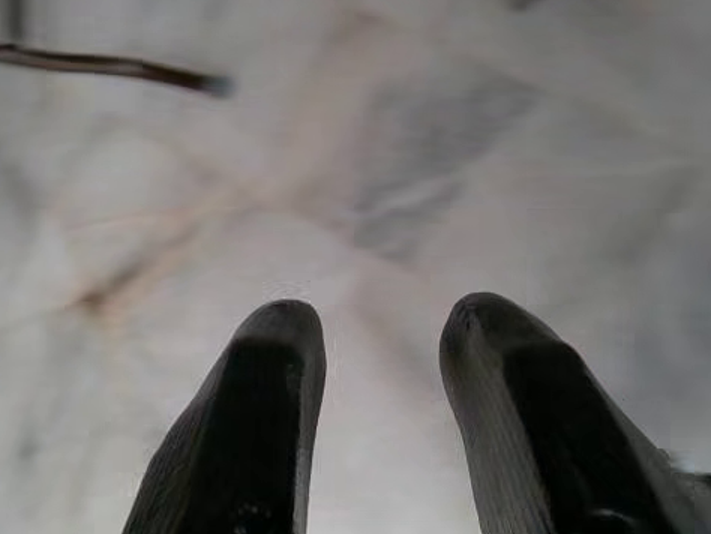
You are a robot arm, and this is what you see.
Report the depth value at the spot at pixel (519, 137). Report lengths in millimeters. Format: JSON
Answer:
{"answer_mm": 811}
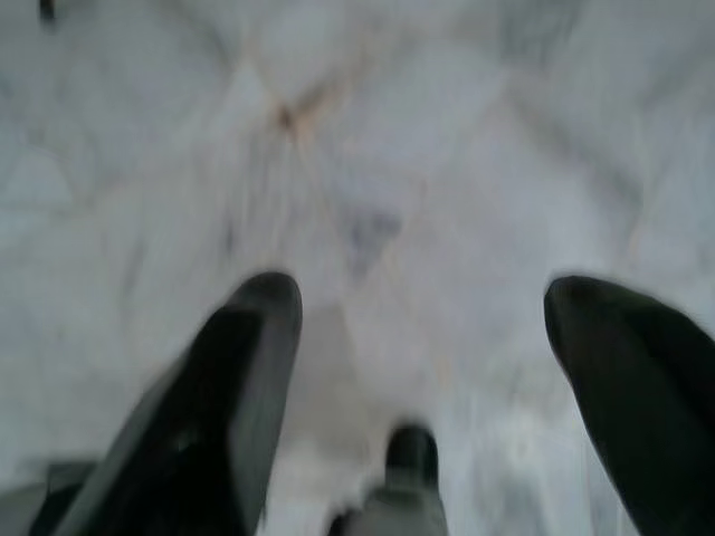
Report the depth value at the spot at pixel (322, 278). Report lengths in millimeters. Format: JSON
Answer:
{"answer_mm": 700}
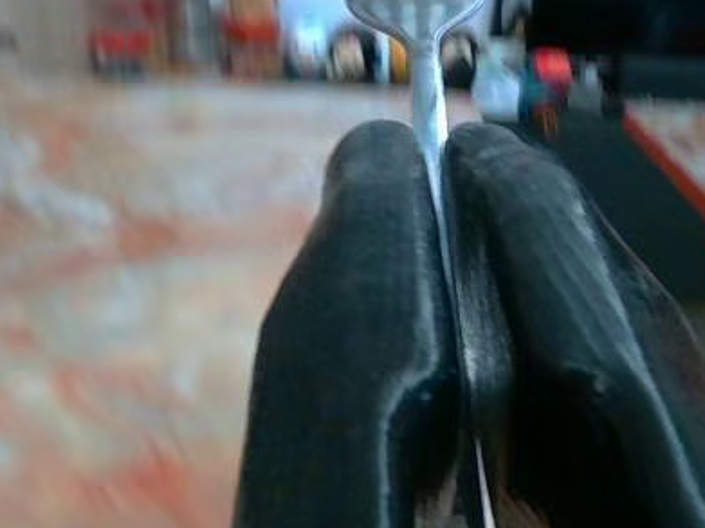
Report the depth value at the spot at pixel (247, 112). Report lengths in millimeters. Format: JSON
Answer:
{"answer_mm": 824}
